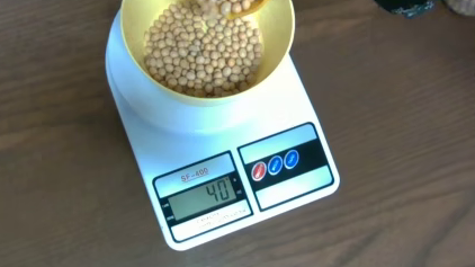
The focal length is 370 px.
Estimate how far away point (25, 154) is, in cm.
31.3
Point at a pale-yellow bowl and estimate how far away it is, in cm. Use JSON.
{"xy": [139, 12], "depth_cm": 26.3}
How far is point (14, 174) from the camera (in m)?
0.310
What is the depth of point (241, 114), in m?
0.286
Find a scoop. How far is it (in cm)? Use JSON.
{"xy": [234, 15], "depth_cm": 22.6}
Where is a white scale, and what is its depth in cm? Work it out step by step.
Location: (234, 158)
Edges: (129, 140), (298, 76)
Size in the image = √((298 - 129)² + (140 - 76)²) = 181 px
True size ≈ 14.9 cm
Distance = focal length × true size / size in the image = 370 × 14.9 / 181 = 30.5 cm
